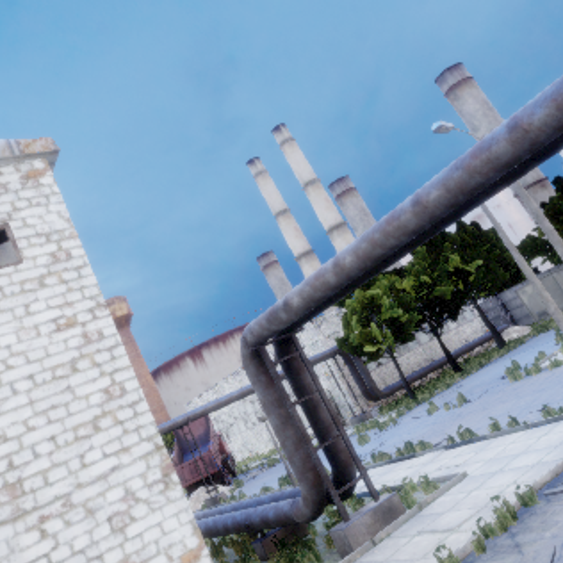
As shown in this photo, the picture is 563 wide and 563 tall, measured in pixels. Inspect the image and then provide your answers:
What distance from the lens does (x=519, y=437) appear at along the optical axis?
16.4 metres

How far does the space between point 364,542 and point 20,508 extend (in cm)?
710

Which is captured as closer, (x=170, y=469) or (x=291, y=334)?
(x=170, y=469)

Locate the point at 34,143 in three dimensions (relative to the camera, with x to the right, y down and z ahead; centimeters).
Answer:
(-597, -335, 1285)

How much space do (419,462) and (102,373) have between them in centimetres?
1145

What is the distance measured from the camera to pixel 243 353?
46.1ft

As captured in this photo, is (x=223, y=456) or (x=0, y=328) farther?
(x=223, y=456)

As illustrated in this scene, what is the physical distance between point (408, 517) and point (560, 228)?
124ft

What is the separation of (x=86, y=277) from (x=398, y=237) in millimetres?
6929

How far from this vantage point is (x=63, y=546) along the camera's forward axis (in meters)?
10.2

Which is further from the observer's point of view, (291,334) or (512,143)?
(291,334)

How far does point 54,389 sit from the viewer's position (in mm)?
11154

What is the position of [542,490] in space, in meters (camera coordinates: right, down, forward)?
(4.68, 3.78, 11.58)

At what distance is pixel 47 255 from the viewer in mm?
12196

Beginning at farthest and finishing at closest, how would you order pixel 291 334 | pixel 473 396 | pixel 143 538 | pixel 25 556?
pixel 473 396 → pixel 291 334 → pixel 143 538 → pixel 25 556

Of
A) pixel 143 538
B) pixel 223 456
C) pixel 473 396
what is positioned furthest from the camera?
pixel 223 456

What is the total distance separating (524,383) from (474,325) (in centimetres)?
2935

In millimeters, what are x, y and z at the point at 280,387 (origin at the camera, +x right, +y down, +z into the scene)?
(-119, 2419, 13686)

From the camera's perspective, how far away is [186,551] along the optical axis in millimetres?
11282

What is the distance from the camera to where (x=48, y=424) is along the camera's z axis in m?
10.8

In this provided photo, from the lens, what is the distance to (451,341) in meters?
51.0

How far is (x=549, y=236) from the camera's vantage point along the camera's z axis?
23420 mm

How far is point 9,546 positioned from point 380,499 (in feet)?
26.2
